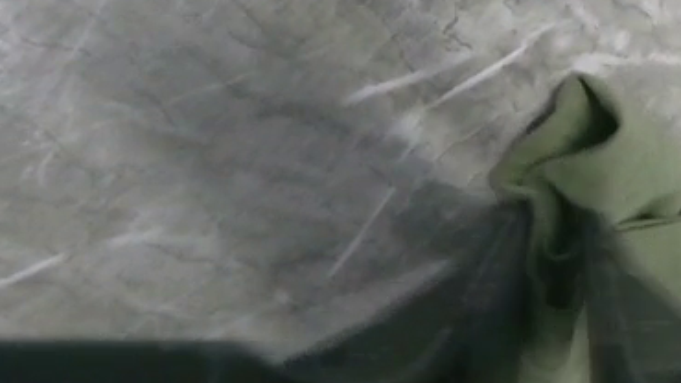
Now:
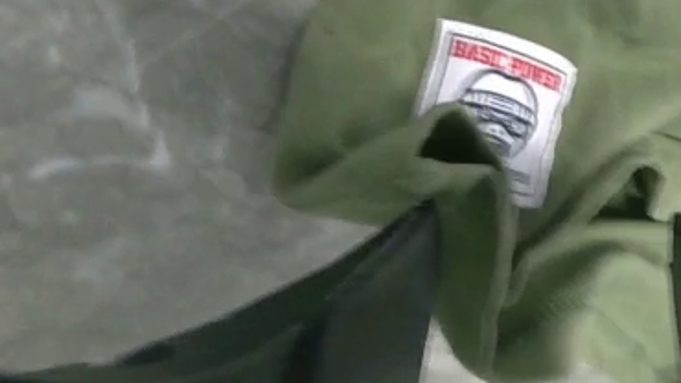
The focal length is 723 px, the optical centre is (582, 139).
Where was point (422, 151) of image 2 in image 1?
moved
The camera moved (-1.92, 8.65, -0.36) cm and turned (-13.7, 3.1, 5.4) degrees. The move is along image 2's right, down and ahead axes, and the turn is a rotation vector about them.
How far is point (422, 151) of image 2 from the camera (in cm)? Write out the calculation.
In image 1: it moved, so can't triangulate
Estimated depth ~ 15.2 cm
